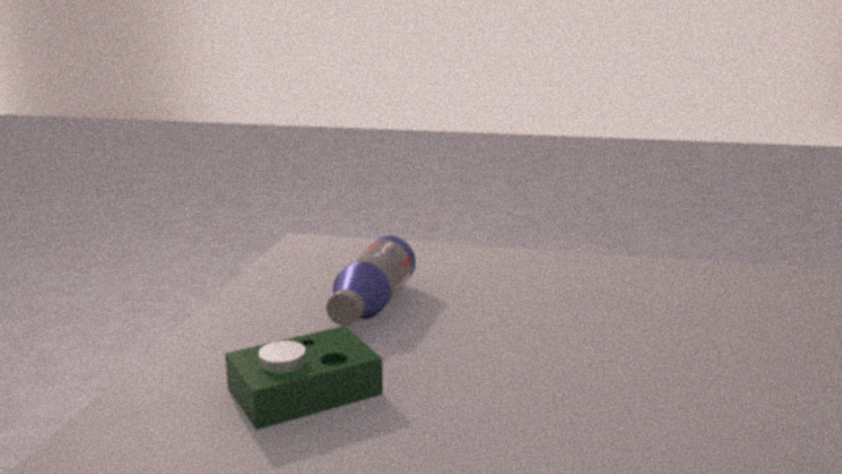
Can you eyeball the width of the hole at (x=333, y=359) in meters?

0.021

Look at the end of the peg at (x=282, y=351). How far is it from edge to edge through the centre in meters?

0.033

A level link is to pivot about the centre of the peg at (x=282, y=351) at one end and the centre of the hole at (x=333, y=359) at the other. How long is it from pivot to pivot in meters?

0.038

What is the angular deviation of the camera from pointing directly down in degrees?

72

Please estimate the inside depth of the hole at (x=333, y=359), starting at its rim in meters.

0.007

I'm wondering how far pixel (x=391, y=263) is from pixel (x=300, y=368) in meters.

0.192

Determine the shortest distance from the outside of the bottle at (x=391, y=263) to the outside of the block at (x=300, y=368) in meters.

0.037

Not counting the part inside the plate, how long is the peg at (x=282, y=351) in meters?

0.009

